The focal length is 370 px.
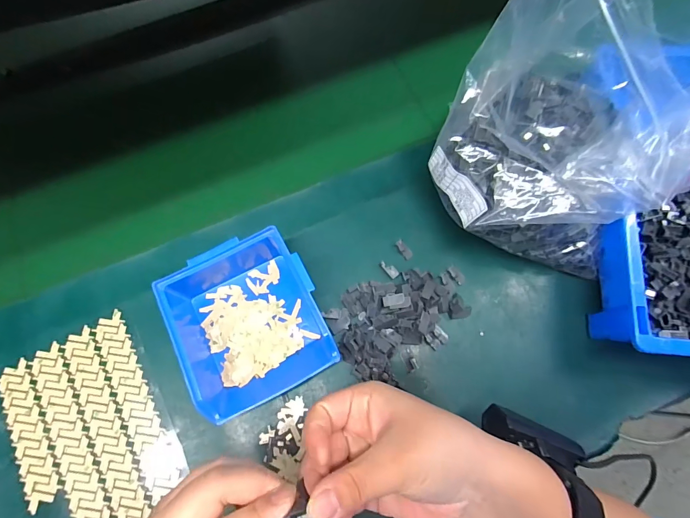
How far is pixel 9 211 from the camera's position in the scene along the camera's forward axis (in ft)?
1.41

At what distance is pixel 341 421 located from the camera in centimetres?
23.0

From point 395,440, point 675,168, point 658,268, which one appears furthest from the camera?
point 658,268

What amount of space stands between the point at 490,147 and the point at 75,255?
0.44 m

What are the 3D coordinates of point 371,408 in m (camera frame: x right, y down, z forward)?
(0.017, 0.092, 0.229)

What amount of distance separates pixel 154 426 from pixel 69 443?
8.1cm

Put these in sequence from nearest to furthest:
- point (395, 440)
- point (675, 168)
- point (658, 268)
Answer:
point (395, 440) < point (675, 168) < point (658, 268)

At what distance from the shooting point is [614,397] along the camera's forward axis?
0.35 metres

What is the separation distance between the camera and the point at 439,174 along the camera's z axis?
1.118ft

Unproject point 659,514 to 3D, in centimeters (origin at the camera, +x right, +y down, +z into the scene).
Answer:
(88.1, 71.3, 103.9)

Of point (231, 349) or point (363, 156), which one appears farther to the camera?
point (363, 156)

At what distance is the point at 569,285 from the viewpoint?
38.5 centimetres

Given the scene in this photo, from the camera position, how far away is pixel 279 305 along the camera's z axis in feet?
1.25

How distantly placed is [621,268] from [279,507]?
33.9 cm

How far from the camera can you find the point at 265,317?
0.38 meters

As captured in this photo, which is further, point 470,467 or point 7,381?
point 7,381

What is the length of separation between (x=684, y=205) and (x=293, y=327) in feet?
1.36

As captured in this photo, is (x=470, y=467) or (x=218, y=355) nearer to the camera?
(x=470, y=467)

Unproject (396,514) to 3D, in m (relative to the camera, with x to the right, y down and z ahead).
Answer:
(0.031, 0.155, 0.225)

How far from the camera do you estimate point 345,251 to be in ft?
1.31

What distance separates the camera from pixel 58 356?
376mm

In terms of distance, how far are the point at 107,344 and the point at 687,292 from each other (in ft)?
1.83

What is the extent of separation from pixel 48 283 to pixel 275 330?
0.25m
